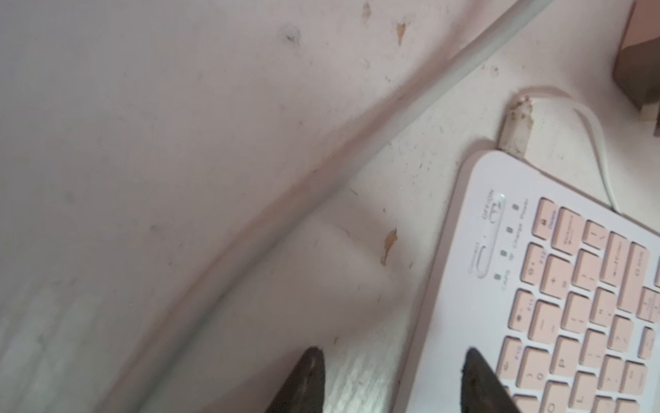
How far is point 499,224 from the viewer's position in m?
0.116

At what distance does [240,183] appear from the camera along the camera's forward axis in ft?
0.299

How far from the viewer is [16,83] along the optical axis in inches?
3.05

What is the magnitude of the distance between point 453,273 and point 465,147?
0.133 ft

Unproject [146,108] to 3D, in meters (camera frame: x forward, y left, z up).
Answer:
(0.084, 0.040, 0.021)

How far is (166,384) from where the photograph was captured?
0.302 feet

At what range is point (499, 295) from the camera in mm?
119

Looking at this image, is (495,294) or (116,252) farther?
(495,294)

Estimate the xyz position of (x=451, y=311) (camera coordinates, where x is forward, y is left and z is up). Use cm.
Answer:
(11.3, -4.2, -3.3)

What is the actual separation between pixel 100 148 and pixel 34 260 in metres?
0.024

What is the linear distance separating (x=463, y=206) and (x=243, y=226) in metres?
0.068

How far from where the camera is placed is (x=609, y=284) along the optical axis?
135 mm

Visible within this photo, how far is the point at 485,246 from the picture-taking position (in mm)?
115

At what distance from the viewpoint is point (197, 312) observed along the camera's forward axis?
0.296 feet

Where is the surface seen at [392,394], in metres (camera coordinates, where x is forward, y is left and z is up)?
(0.111, -0.021, -0.055)

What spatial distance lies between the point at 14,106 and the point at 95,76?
1.4cm

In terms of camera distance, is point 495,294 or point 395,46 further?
point 495,294

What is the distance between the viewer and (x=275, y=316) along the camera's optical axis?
9.8 cm

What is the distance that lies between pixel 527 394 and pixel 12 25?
0.593 feet

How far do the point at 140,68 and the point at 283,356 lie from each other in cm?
7.5
